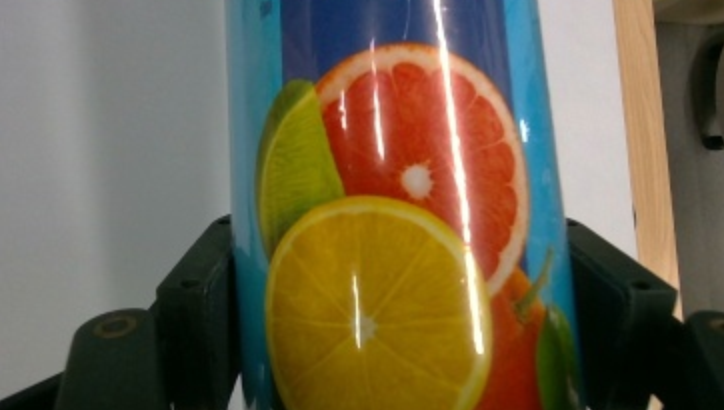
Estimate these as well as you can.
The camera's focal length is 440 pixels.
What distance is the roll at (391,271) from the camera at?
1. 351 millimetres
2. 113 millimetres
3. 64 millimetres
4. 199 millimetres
3.

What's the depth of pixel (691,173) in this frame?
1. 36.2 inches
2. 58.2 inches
2.

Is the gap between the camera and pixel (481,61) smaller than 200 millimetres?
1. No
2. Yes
2.

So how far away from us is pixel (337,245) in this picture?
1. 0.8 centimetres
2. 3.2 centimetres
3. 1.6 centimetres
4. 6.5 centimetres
4.

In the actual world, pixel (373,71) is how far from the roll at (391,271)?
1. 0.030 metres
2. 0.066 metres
1.

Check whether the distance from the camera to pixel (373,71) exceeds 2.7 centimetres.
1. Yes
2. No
1.

